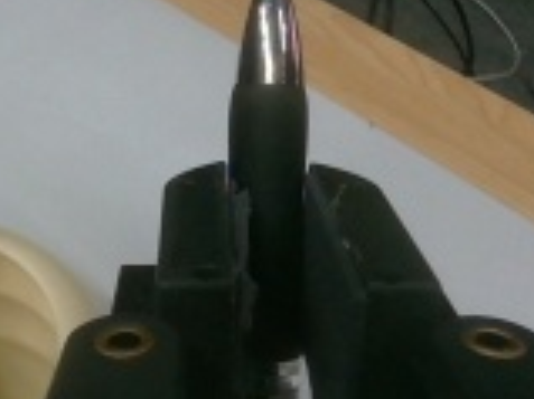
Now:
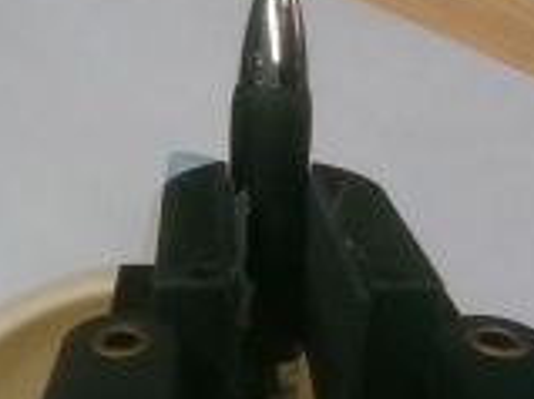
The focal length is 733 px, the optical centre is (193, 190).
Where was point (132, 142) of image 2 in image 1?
out of view
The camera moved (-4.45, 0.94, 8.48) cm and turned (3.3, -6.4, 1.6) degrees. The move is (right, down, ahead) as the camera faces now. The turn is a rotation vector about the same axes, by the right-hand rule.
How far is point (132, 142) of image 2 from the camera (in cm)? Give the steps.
Match in image 1: out of view, so can't triangulate
Depth by eye ≈ 29.4 cm
